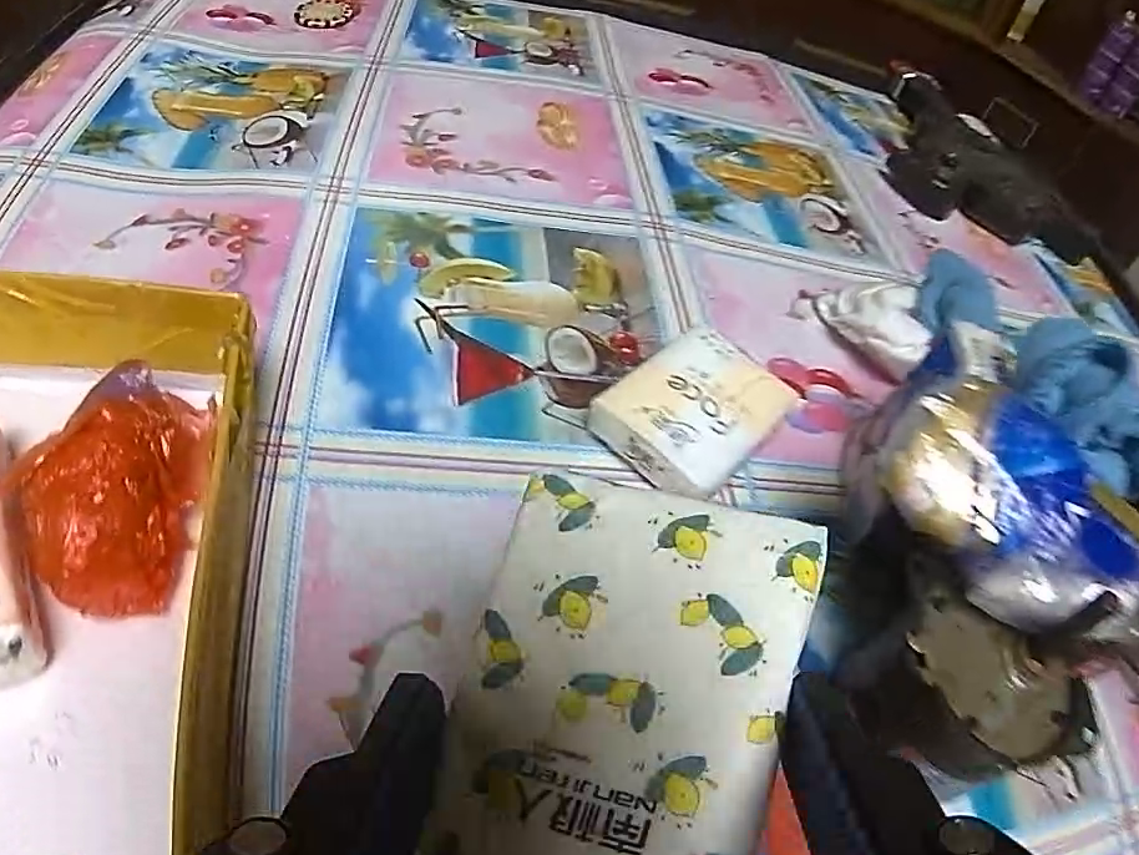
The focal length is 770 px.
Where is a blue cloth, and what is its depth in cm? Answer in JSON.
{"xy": [1082, 370], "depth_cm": 19.1}
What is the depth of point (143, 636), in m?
0.17
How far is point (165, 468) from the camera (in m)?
0.18
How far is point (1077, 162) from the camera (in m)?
1.22
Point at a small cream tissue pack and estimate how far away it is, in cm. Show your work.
Pixel: (693, 421)
Edge pixels: (642, 363), (745, 463)
Size in the image = sqrt((745 - 642)^2 + (463 - 363)^2) = 144 px
True size ≈ 4.8 cm
Distance = focal length * true size / size in the image = 770 * 4.8 / 144 = 25.7 cm
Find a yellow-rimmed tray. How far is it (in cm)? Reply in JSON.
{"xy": [218, 471], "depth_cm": 16.4}
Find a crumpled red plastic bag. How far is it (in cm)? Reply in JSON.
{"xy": [107, 501], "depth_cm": 16.1}
